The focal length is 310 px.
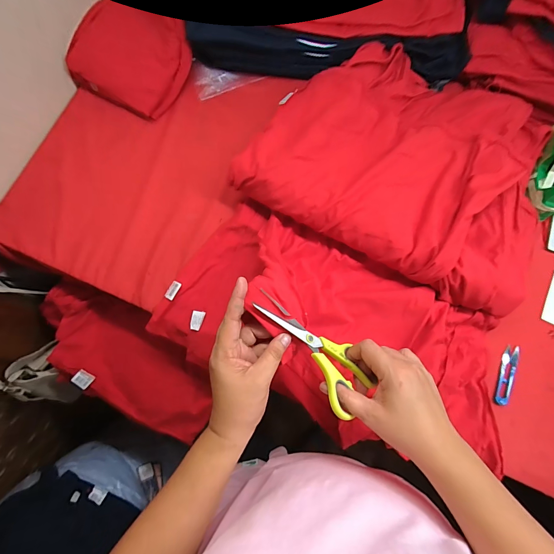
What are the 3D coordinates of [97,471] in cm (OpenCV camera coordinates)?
(-43.6, 47.1, 74.6)

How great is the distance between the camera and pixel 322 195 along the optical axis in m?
0.500

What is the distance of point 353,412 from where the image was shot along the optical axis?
0.340 meters

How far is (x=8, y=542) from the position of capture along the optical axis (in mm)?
607

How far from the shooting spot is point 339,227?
19.97 inches

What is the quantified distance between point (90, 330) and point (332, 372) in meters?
0.525

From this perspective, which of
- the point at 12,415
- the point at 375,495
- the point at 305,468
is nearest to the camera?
the point at 375,495

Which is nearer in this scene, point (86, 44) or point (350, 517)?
point (350, 517)

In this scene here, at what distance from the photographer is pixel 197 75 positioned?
656 millimetres

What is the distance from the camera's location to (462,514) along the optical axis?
290mm

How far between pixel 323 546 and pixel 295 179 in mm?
452

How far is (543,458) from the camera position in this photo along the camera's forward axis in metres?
0.512

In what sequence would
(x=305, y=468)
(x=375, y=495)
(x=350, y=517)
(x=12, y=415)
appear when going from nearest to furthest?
(x=350, y=517), (x=375, y=495), (x=305, y=468), (x=12, y=415)

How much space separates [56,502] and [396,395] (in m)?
0.768

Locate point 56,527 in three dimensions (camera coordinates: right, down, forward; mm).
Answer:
(-455, 517, 635)

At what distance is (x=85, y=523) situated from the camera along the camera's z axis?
661 millimetres

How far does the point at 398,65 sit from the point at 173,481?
0.765 meters

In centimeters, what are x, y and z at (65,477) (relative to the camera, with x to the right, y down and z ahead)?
(-47.4, 45.0, 69.1)

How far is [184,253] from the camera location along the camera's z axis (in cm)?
58.0

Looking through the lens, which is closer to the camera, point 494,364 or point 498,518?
point 498,518

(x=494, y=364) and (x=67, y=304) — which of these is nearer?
(x=494, y=364)

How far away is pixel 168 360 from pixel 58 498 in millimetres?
372

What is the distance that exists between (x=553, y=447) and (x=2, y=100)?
1111 mm
